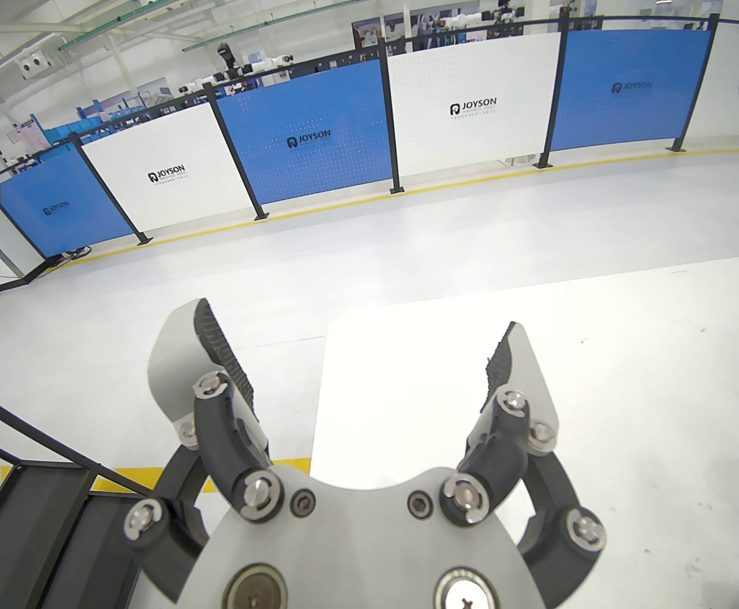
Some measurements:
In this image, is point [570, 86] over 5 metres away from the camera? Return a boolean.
false
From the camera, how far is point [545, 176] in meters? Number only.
2.41
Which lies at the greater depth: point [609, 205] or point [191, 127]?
point [191, 127]
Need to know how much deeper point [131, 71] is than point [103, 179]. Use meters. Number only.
1.16
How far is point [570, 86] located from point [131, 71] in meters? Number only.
5.67
